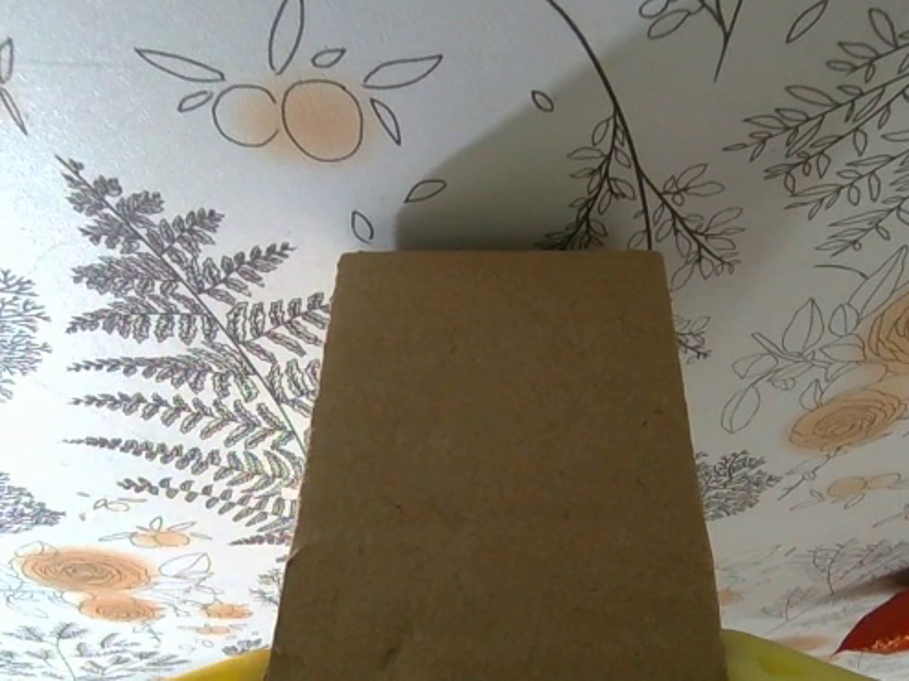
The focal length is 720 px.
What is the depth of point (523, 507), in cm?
8.5
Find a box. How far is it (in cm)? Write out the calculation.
Pixel: (495, 678)
Opposite edges: (293, 553), (709, 553)
Size in the image = 709 - 293 = 416 px
True size ≈ 4.8 cm
Depth = focal length · true size / size in the image = 720 · 4.8 / 416 = 8.3 cm
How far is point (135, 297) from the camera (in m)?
0.123
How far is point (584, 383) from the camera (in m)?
0.093
